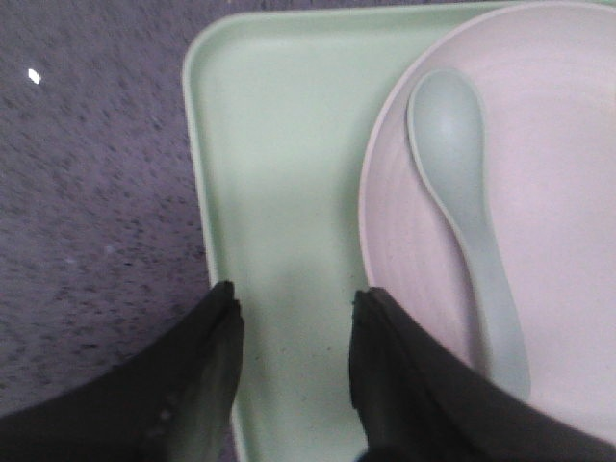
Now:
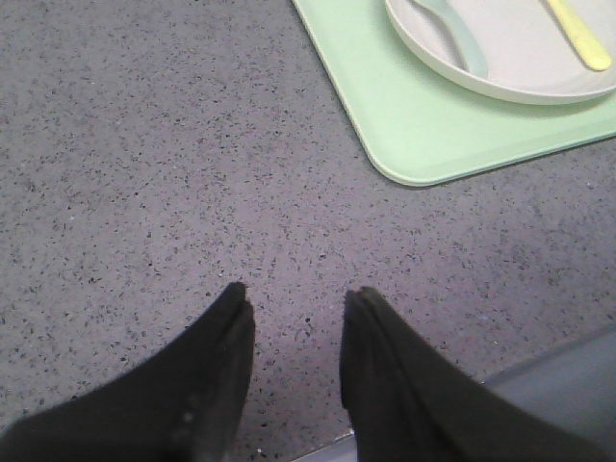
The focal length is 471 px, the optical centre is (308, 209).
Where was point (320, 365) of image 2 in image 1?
out of view
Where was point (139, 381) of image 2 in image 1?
on the gripper
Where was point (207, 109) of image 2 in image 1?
out of view
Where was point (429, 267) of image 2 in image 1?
out of view
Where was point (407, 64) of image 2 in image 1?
hidden
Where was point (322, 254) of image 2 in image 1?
out of view
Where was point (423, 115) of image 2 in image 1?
out of view
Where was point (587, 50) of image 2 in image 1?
out of view
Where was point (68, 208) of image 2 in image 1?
out of view
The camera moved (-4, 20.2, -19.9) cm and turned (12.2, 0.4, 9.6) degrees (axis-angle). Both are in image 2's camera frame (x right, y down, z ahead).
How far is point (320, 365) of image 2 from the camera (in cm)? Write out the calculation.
Match in image 1: out of view, so can't triangulate
Depth ≈ 26.0 cm
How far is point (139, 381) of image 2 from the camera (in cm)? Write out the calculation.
Match in image 1: it moves with the camera, so can't triangulate
Depth ≈ 7.4 cm
